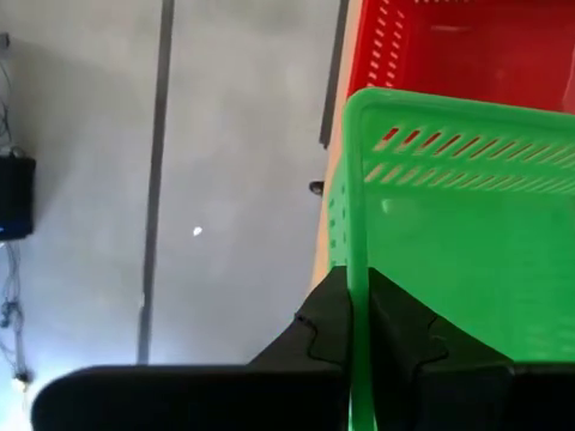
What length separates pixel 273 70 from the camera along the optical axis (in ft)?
4.951

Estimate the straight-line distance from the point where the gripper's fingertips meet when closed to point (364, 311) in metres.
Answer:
0.020

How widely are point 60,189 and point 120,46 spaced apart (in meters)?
0.860

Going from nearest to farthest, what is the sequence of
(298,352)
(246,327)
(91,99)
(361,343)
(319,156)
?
(298,352)
(361,343)
(319,156)
(246,327)
(91,99)

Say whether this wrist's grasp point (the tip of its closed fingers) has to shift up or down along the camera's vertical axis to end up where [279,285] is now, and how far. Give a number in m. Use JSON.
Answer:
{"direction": "down", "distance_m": 0.260}

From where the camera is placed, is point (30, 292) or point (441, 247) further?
point (30, 292)

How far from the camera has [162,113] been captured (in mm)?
1830

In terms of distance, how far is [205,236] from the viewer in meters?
1.741

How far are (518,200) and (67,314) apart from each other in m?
2.554

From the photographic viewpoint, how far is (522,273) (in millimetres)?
169

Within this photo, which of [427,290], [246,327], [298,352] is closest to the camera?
[298,352]

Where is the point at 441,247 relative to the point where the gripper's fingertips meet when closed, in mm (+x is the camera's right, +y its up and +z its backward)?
(48, 6, -59)

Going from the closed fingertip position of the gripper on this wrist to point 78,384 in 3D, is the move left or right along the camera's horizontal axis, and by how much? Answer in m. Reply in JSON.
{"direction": "left", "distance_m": 0.039}

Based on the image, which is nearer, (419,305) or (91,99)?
(419,305)

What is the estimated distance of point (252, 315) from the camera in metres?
1.637

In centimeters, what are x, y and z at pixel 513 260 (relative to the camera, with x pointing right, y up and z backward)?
(10.5, -2.1, -17.0)

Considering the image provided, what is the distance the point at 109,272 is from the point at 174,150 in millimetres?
764

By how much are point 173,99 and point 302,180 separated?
752 mm

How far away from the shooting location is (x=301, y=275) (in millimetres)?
1505

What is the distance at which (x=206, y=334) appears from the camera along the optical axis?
1.771m

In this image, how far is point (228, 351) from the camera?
171.2 cm

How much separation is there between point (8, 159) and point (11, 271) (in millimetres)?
694

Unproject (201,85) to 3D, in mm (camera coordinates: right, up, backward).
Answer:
(-361, 555, -1699)

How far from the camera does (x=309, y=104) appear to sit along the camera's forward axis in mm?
1441

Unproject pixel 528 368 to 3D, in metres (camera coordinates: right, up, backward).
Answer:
(0.022, -0.014, -0.033)

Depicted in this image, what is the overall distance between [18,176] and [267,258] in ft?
5.611

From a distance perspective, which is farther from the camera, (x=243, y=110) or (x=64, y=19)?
(x=64, y=19)
